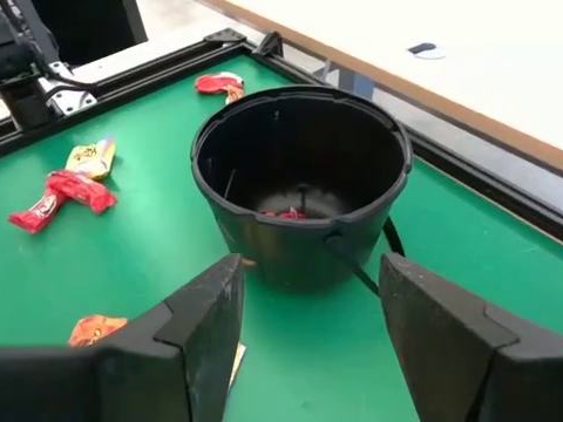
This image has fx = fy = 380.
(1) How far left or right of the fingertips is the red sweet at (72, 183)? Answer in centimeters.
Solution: left: 25.8 cm
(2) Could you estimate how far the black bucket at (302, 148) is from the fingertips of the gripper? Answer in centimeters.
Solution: 30.8 cm
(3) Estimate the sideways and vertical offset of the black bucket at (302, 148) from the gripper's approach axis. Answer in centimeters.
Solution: right: 1.7 cm / down: 2.7 cm
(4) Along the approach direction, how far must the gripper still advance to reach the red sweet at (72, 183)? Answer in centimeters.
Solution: 34.5 cm
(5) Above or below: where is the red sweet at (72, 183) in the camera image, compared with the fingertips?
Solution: above
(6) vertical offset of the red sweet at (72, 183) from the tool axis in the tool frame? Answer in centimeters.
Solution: down: 7.7 cm
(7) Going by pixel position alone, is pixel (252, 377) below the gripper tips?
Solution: yes
